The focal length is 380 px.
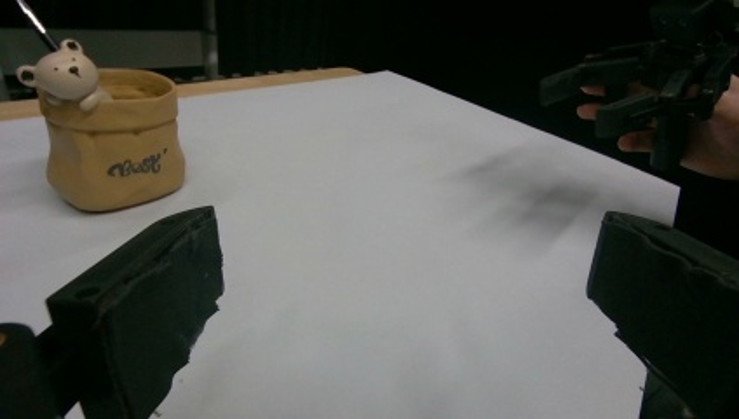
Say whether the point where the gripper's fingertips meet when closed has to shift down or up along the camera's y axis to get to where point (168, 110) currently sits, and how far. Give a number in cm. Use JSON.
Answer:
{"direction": "up", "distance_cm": 7.5}

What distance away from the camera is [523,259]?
0.999 feet

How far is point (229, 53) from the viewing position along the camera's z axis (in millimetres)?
2168

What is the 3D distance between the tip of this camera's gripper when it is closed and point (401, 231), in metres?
0.192

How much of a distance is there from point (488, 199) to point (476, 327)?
17.0 centimetres

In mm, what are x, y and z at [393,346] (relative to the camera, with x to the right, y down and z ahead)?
(13, 77, 213)

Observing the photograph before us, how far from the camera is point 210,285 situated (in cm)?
8.6

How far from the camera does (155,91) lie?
0.916 ft

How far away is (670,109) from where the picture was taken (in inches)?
10.64

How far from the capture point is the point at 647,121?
0.279m

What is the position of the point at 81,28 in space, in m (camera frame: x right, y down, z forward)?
(-1.061, -0.665, 1.380)

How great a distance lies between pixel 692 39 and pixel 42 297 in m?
0.478

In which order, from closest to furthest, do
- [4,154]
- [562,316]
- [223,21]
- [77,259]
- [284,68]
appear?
[77,259], [562,316], [4,154], [223,21], [284,68]

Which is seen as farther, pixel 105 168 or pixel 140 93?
pixel 140 93

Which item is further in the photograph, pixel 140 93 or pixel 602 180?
pixel 602 180

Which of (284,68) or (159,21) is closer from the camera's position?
(159,21)

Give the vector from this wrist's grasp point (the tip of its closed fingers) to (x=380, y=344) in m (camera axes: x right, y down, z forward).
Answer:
(-0.003, 0.068, 0.099)

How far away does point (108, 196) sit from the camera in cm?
24.9

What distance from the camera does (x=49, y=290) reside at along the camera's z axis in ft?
0.656

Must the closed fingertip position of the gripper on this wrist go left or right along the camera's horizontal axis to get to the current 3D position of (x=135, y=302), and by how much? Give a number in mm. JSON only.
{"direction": "left", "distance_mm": 48}

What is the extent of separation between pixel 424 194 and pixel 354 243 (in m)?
0.108

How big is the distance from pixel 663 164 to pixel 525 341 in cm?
25.6

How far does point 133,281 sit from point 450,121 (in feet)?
1.708

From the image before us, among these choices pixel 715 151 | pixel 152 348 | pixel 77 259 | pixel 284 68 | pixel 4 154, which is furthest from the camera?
pixel 284 68

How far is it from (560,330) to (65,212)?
338mm

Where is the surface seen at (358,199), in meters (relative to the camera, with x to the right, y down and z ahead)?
(-0.010, -0.009, 0.330)

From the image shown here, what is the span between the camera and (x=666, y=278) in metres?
0.068
